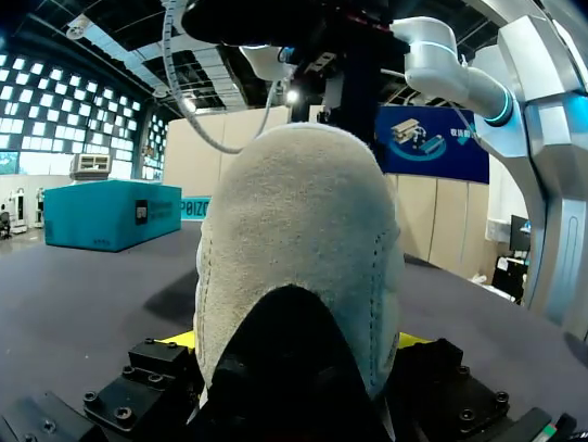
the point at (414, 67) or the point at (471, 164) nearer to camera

point at (414, 67)

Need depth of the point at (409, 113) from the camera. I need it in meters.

1.671

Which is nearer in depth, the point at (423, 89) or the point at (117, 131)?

point at (423, 89)

